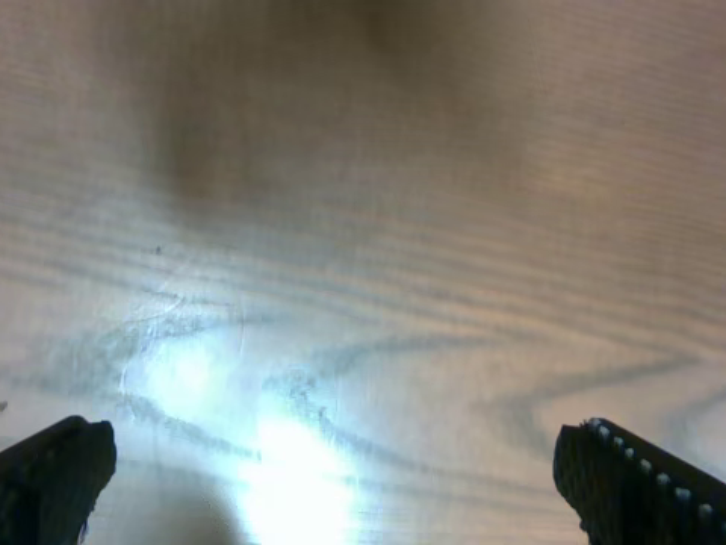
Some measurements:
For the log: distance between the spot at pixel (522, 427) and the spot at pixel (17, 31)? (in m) 0.279
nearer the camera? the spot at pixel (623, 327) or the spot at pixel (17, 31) spot at pixel (17, 31)
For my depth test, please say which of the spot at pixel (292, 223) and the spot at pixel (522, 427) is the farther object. spot at pixel (522, 427)
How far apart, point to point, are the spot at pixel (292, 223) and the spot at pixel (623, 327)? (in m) 0.175
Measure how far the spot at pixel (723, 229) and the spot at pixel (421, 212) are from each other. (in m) 0.161
